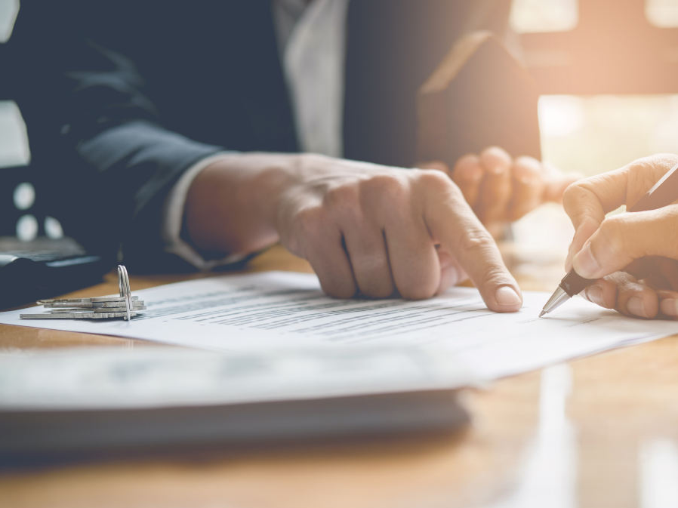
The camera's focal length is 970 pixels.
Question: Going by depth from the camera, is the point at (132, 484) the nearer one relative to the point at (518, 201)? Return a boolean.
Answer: True

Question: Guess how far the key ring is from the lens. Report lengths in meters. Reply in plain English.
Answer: 0.375 meters, roughly.

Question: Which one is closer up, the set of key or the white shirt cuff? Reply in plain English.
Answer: That would be the set of key.

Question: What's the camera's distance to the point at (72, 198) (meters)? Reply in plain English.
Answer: Depth: 0.581 meters.

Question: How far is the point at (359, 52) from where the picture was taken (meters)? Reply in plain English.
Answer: I'd say 0.747 meters.

